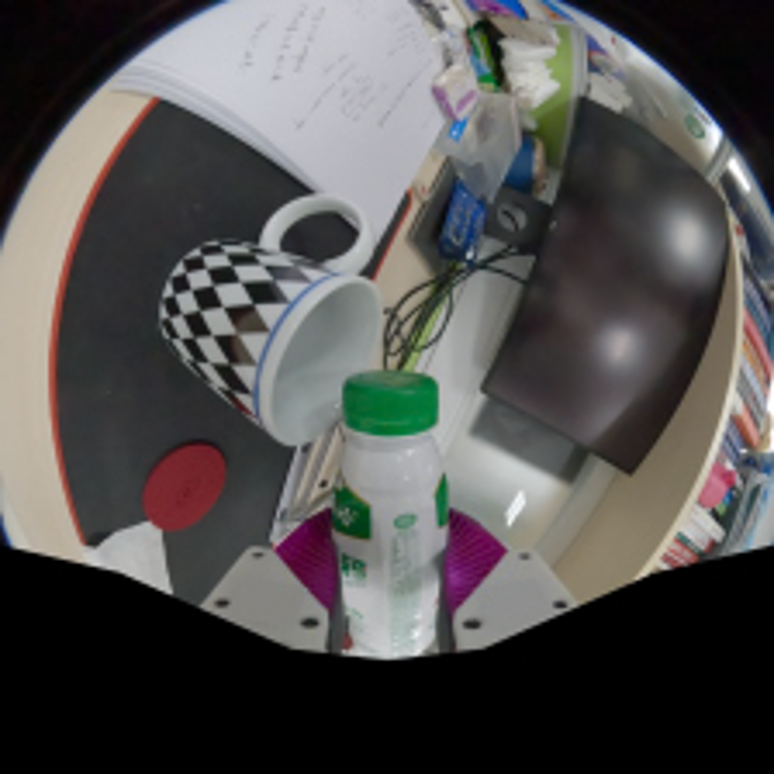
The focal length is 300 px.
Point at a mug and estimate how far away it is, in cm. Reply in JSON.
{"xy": [285, 319], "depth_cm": 8.7}
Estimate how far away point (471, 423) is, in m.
0.531
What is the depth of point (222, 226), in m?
0.129
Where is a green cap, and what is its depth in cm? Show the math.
Position in the image: (392, 402)
Edge pixels: (343, 402), (437, 402)
Apparent size = 437 - 343 = 94 px
Real size ≈ 3.1 cm
Distance = focal length × real size / apparent size = 300 × 3.1 / 94 = 9.9 cm
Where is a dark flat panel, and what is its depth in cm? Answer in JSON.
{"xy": [606, 295], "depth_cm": 32.7}
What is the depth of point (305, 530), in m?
0.114
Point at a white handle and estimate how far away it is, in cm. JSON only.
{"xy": [312, 229], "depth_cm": 19.1}
